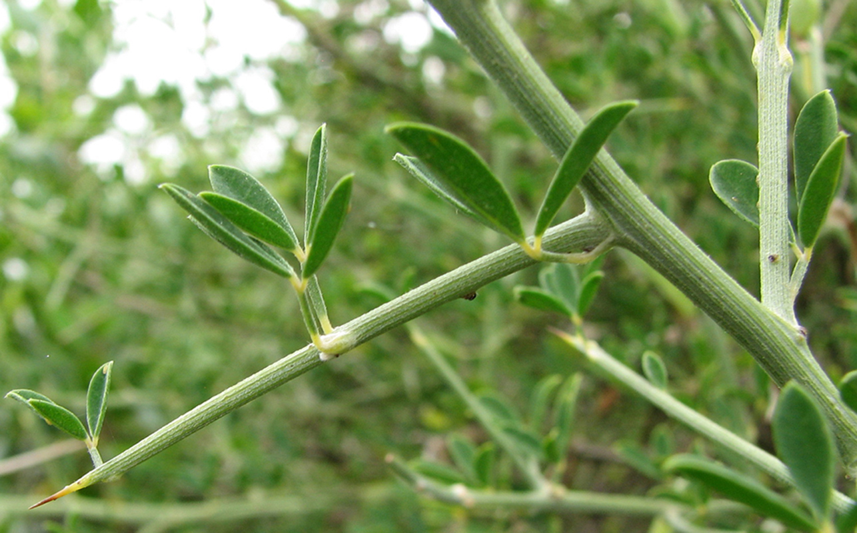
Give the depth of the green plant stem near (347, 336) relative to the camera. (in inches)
The camera is 3.9 in from the green plant stem near (347, 336).
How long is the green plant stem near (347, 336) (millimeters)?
around 65 mm
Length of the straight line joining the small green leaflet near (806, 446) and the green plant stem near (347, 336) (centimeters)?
~4.5 cm
